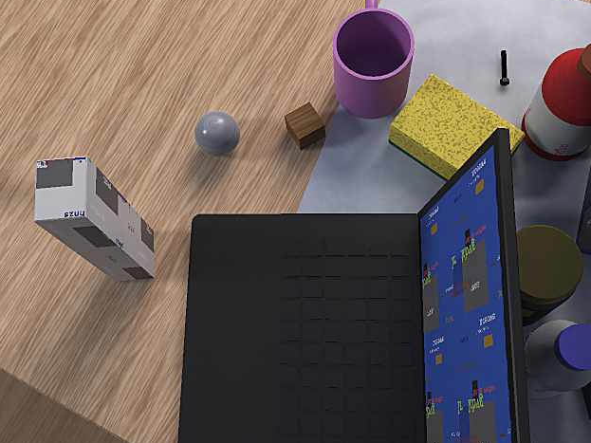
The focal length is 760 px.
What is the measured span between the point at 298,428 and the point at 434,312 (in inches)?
5.85

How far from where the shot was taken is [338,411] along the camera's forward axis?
629mm

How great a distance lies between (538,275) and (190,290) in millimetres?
294

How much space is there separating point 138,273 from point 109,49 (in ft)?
0.798

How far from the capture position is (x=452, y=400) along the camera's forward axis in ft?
1.818

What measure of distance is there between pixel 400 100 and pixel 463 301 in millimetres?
237

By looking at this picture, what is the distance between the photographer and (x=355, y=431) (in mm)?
622

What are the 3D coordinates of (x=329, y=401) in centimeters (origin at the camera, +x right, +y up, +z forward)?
(2.8, -15.0, 63.1)

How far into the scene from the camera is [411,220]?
2.206 ft

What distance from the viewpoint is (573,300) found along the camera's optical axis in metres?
0.654

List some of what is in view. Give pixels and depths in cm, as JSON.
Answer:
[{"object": "box", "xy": [93, 218], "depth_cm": 52.2}, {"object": "sponge", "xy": [445, 128], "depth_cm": 66.8}]

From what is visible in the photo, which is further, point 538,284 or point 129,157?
point 129,157

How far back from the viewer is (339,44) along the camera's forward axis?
2.217ft

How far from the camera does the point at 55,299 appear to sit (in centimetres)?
68.7

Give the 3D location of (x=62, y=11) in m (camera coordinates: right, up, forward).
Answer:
(-0.241, 0.216, 0.776)

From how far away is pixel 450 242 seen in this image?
0.578 m
